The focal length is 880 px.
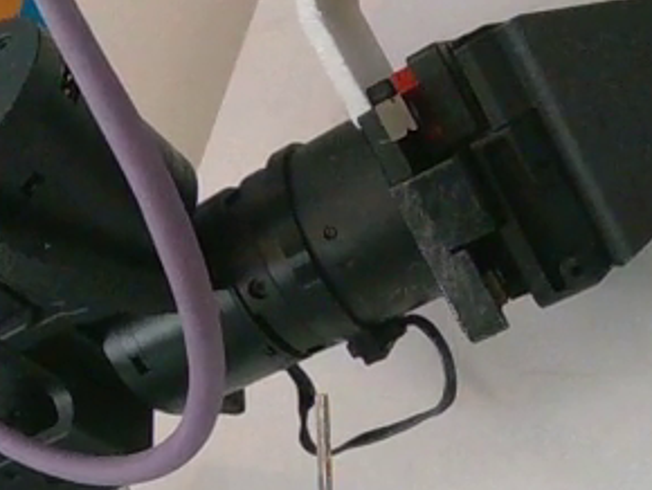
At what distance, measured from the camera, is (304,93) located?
551mm

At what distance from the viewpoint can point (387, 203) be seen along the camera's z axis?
0.727ft

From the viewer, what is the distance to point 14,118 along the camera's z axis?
19.2cm

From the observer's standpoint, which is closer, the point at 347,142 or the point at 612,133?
the point at 612,133

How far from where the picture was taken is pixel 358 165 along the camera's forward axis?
0.741 feet

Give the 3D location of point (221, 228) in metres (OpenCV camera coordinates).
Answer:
(-0.029, -0.005, 0.243)

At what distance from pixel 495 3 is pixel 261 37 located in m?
0.30

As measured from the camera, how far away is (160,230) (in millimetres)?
192

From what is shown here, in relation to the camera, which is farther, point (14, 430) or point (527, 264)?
point (14, 430)

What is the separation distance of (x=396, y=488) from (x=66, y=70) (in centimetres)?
21.7

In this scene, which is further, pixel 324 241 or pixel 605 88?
pixel 324 241

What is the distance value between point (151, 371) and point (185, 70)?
538 mm

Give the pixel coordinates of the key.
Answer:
(327, 488)

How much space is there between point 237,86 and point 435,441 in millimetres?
412

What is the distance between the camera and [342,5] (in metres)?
0.22

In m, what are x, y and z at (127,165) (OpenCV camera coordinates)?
(-0.043, -0.017, 0.190)

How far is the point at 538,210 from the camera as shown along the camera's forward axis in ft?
0.66

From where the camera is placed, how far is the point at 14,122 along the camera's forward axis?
19.2 cm
